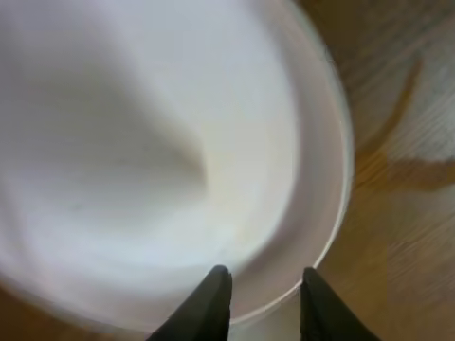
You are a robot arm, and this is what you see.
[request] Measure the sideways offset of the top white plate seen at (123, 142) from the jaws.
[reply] Around 7.0 cm left.
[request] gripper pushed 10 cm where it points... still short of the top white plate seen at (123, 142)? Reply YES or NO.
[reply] NO
